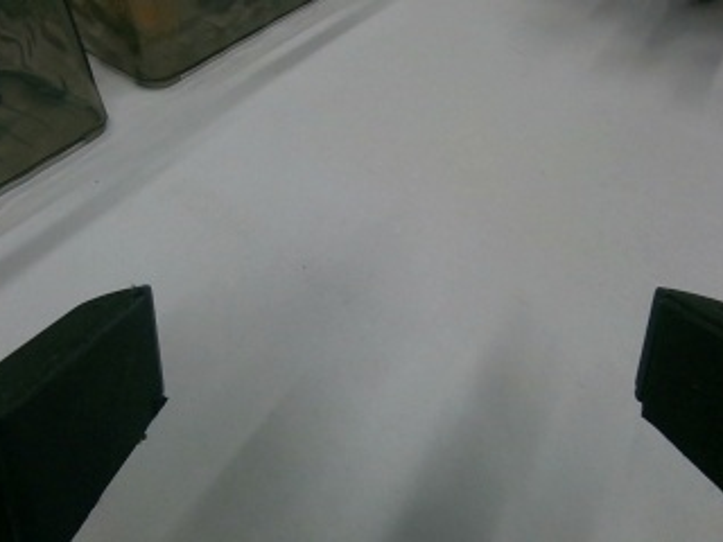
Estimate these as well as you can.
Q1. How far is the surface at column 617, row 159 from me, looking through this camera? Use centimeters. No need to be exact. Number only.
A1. 21

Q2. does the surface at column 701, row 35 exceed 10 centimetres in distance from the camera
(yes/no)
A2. yes

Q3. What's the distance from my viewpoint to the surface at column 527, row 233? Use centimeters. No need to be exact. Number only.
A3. 17

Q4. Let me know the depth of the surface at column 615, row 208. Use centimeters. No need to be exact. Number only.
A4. 19

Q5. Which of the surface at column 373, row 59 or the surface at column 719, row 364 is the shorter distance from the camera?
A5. surface at column 719, row 364

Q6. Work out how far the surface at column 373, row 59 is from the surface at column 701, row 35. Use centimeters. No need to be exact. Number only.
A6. 20

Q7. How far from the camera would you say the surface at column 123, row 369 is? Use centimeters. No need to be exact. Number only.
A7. 7

